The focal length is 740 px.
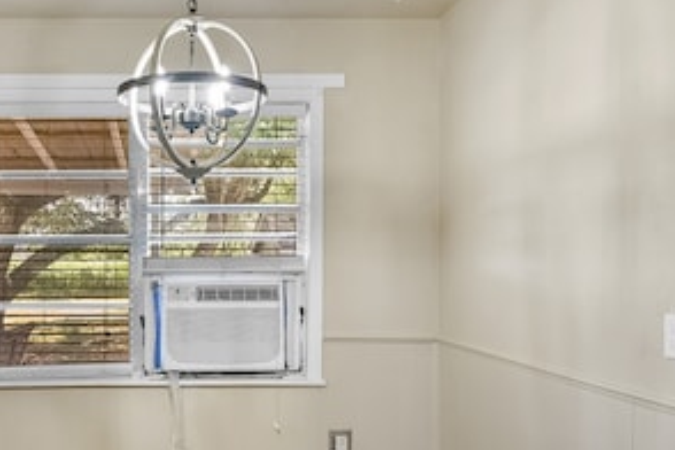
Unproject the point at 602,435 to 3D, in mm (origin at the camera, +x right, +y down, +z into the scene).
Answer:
(813, 668, 2495)

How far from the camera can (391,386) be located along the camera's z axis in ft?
12.9

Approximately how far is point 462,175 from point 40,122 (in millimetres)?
2104

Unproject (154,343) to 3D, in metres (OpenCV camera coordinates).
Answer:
(-0.94, 0.61, 3.69)

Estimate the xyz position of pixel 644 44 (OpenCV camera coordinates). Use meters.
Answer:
(0.84, -0.50, 2.36)

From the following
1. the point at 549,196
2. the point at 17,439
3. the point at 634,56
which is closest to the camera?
the point at 634,56

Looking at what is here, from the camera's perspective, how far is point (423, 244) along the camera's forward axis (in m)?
3.98

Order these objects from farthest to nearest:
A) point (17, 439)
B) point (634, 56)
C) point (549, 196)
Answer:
point (17, 439) > point (549, 196) > point (634, 56)

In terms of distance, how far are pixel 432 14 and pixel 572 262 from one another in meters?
1.78

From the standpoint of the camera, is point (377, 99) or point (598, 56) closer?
point (598, 56)

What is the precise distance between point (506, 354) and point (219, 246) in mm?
1486

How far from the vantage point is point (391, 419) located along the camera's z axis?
390 cm

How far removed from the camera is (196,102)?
2.02 metres

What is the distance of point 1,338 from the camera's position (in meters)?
3.57

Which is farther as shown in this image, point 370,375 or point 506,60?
point 370,375

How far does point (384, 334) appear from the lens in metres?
3.93

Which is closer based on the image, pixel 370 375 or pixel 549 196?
pixel 549 196

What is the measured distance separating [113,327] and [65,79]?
1.28m

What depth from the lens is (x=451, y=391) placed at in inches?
149

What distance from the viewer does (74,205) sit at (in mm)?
3662

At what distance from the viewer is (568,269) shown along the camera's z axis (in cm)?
271

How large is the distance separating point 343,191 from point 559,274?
1.40 meters

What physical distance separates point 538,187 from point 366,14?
1.44 metres
